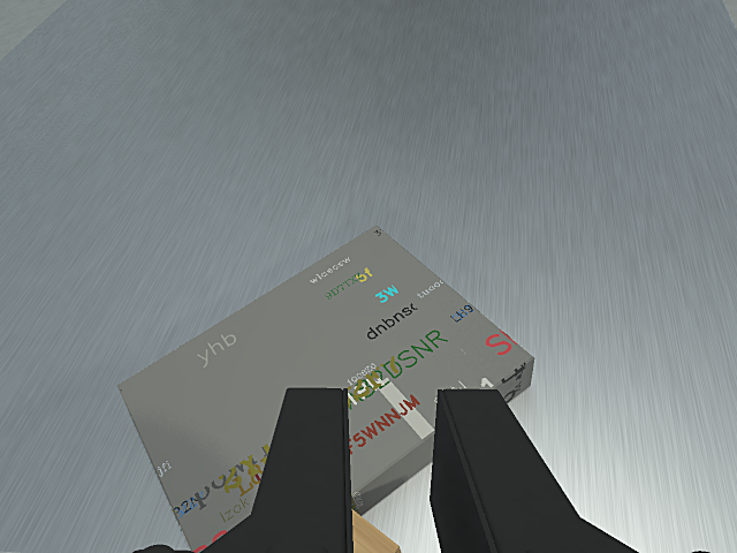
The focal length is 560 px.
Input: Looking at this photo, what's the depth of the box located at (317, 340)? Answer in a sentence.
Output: I'd estimate 251 millimeters.
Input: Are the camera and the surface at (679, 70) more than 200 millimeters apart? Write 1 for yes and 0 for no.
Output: 1
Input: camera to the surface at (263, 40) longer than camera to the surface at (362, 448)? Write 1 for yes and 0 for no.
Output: 1
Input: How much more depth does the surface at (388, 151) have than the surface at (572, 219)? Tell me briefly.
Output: Something like 62 millimeters.
